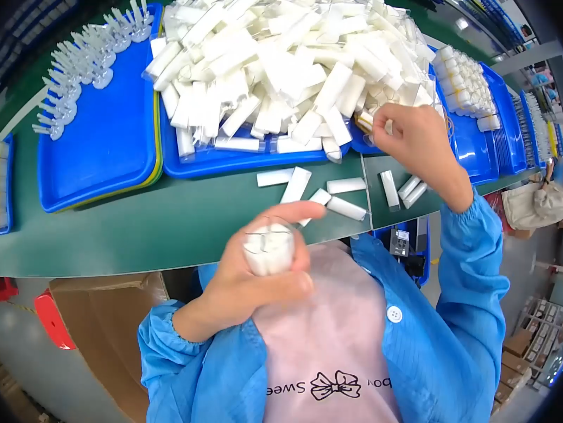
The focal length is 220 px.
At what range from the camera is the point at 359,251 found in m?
0.38

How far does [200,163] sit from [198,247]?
114 mm

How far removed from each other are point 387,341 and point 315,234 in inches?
7.05

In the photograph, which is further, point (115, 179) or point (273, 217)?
point (115, 179)

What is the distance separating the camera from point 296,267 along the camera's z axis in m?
0.17

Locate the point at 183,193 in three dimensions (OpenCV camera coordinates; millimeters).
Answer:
(-131, -23, 268)

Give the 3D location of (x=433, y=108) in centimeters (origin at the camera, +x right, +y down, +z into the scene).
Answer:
(15.9, -10.6, 16.5)

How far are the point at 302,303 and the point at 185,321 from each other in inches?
5.22

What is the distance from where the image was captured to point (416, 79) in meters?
0.20

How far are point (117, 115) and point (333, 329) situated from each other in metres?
0.37

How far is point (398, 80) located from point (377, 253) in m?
0.33

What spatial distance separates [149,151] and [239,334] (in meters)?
0.23

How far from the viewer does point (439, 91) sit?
29.8 cm

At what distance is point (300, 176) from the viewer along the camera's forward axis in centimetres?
26.1

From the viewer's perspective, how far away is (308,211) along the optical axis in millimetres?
172

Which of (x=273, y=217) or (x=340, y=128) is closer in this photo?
(x=273, y=217)

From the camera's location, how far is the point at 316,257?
33.7 centimetres

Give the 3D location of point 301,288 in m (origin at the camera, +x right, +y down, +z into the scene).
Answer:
(0.014, 0.054, 0.144)

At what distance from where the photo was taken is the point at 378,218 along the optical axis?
31.5 centimetres

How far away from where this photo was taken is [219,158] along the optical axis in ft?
0.86
